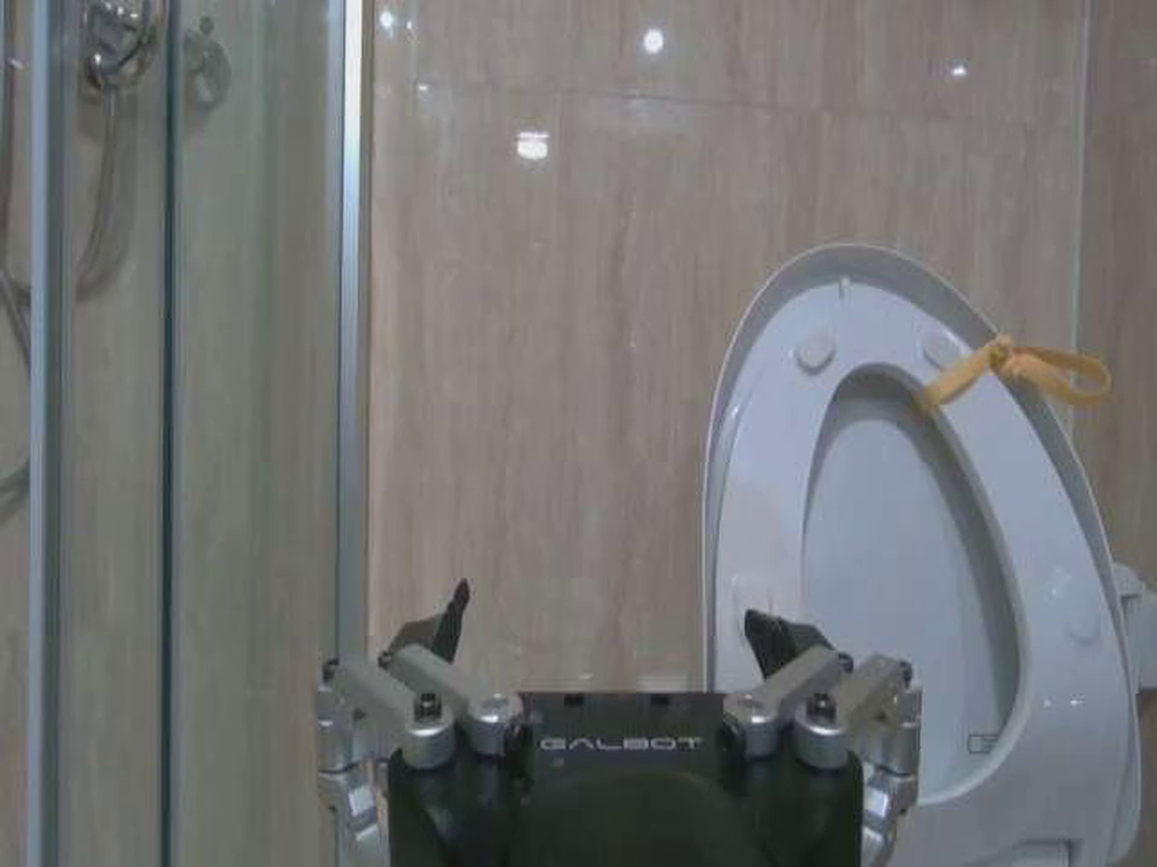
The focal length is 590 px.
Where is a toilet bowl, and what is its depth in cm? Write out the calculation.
Location: (933, 537)
Edge pixels: (705, 556), (1109, 556)
Size in the image = 1109 − 705 = 404 px
Real size ≈ 37.0 cm
Depth = focal length × real size ÷ size in the image = 590 × 37.0 ÷ 404 = 54.0 cm
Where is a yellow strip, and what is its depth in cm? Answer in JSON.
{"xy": [1038, 365], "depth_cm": 57.3}
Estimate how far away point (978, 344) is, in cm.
59.7
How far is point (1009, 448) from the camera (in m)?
0.57
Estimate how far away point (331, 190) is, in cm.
74.0
